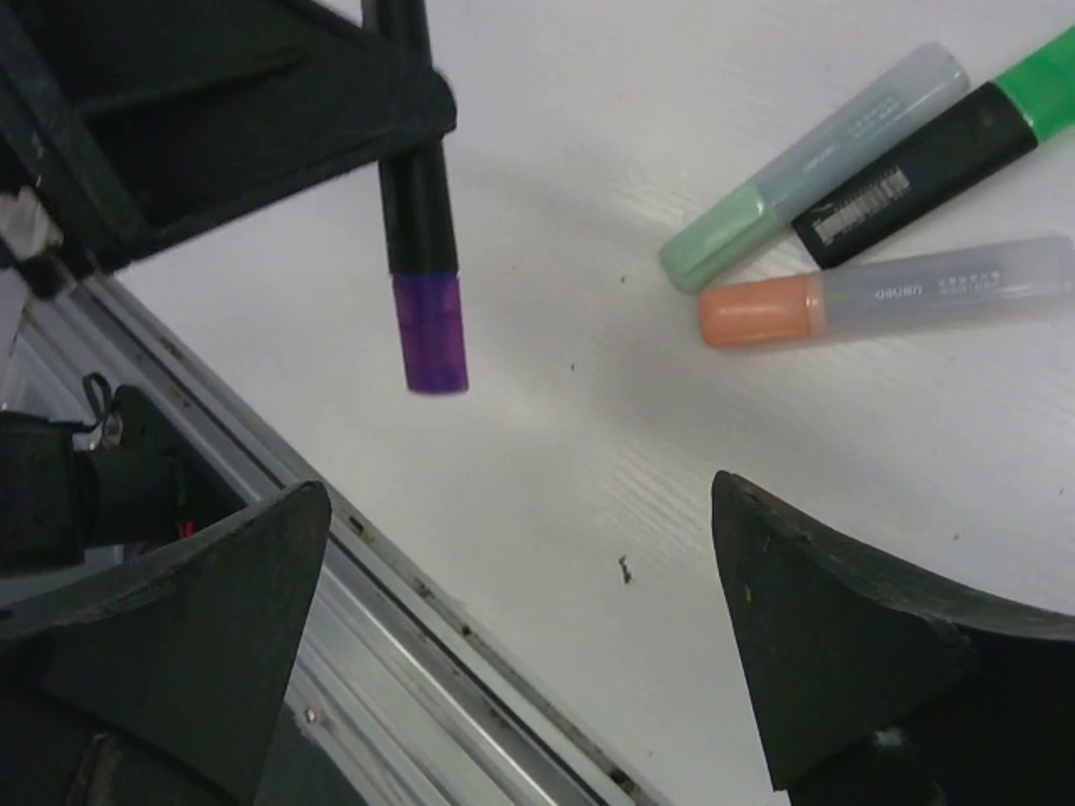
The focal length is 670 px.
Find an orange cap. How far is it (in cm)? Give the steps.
Pixel: (781, 309)
Opposite edges: (699, 321), (822, 303)
Size in the image = √((822 - 699)² + (321 - 303)²) = 124 px
Real size ≈ 4.4 cm
Distance = focal length · real size / size in the image = 670 · 4.4 / 124 = 23.8 cm
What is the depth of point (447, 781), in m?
0.33
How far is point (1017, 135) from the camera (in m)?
0.20
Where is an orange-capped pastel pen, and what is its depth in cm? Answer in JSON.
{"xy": [964, 284], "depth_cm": 21.2}
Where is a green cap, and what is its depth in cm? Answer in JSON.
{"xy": [1038, 84], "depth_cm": 20.2}
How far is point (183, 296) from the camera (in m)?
0.47
